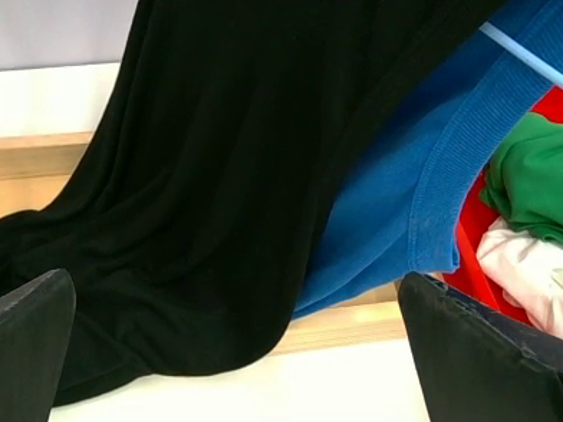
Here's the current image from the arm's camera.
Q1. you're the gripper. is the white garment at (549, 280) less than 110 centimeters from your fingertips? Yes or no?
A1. Yes.

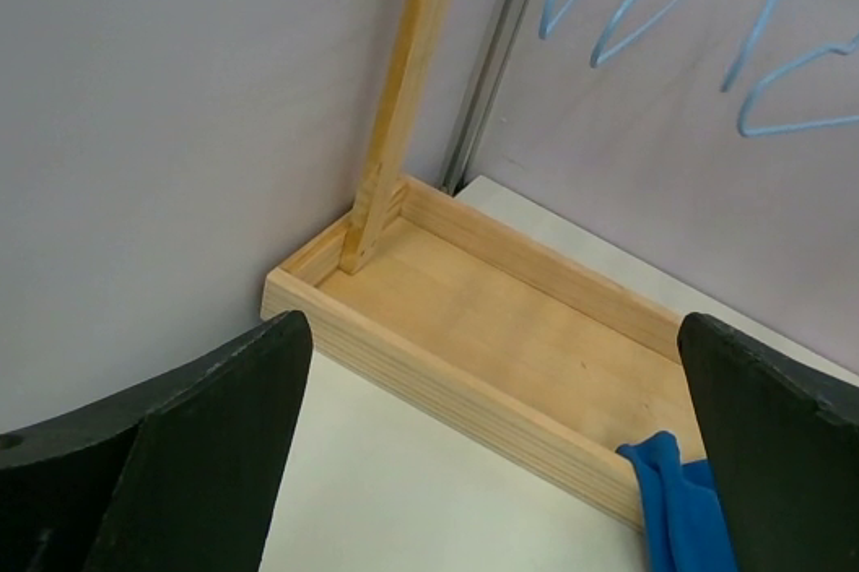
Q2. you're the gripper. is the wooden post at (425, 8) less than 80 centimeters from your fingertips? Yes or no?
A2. Yes.

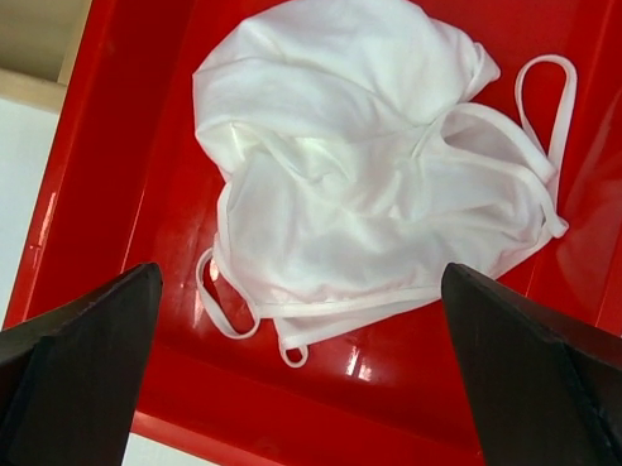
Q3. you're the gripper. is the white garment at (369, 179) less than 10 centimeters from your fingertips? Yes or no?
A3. No.

